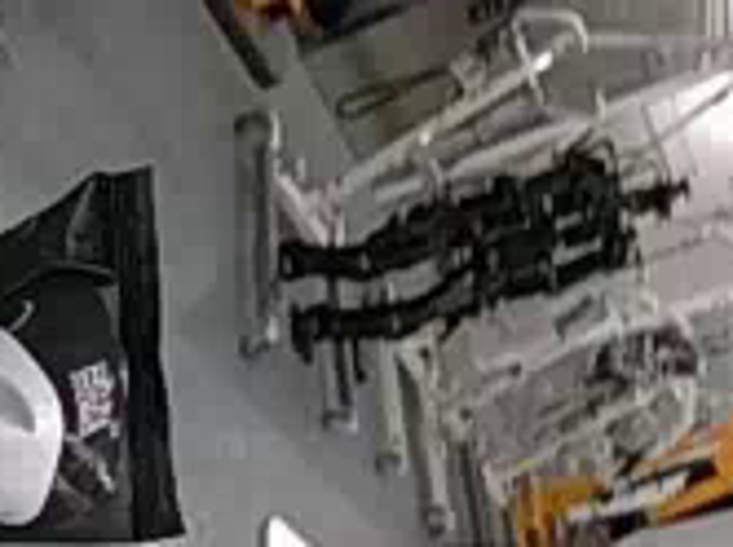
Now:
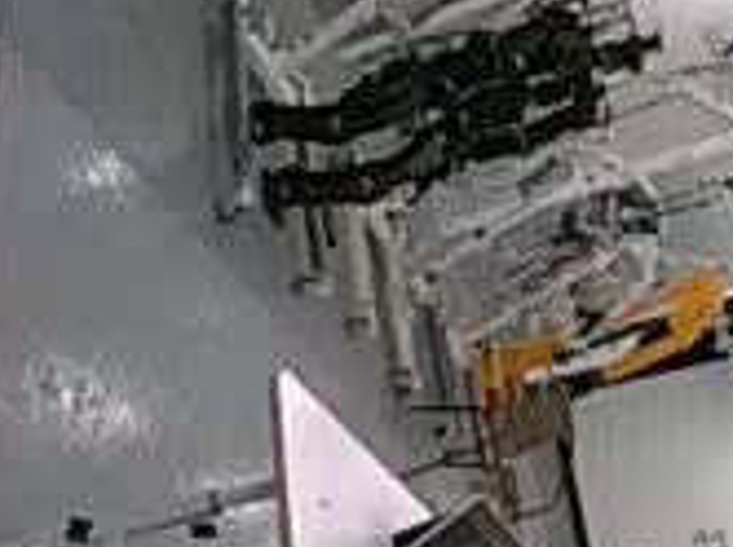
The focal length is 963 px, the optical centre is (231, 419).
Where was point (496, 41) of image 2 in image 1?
[522, 186]
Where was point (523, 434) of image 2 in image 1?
out of view
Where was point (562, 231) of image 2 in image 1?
[597, 371]
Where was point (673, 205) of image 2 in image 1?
[711, 346]
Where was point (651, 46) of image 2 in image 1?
[679, 191]
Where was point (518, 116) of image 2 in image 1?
[547, 258]
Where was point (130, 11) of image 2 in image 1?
[160, 153]
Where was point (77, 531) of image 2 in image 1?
out of view
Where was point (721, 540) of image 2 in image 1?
out of view
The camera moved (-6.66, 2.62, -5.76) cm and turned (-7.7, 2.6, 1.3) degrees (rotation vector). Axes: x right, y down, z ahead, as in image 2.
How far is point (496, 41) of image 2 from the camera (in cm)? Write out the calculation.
Same point in image 1: (522, 186)
Lens distortion: small
With the camera's turn undone = (522, 186) rotated by (7.7, -2.6, -1.3) degrees = (479, 41)
Shift in x = 479 - 496 = -17 px
Pixels from centre = 479 - 231 = 248 px
Depth = (focal length × move right - pixels from centre × move ahead) / shift = (963 × (-6.66) - 248 × (-5.76)) / (-17) = (-6413.58 - (-1428.48)) / (-17) = -4985.1 / (-17) = 293.2 cm
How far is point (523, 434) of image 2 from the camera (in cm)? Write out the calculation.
Same point in image 1: out of view, so can't triangulate
Depth ≈ 453.2 cm
